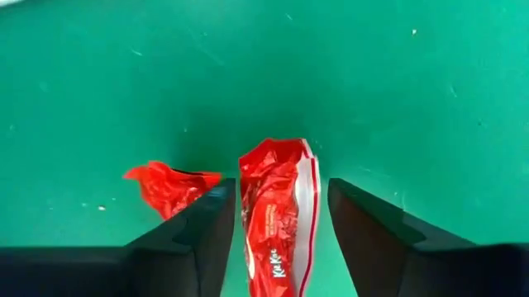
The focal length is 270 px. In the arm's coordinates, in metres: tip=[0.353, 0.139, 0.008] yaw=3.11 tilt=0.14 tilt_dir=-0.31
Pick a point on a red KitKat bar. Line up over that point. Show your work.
Red KitKat bar: at (277, 209)
Going straight down, the gripper lands at: (289, 192)
Gap right in the image: about -0.004 m
Gap up in the image: about -0.001 m
Image right, in the arm's axes = (cos(yaw), sin(yaw)) = (cos(3.11), sin(3.11)) = (-1.000, 0.032)
Image up, in the arm's axes = (-sin(yaw), cos(yaw)) = (-0.032, -1.000)
Move = gap right * image right + gap up * image up = -0.004 * (-1.000, 0.032) + (-0.001) * (-0.032, -1.000) = (0.004, 0.001) m
Target = tip + move = (0.353, 0.139) + (0.004, 0.001) = (0.357, 0.140) m
Length of the move = sqrt(0.004^2 + 0.001^2) = 0.004 m
Lined up before the move (within 0.02 m)? 0.004 < 0.02, so yes
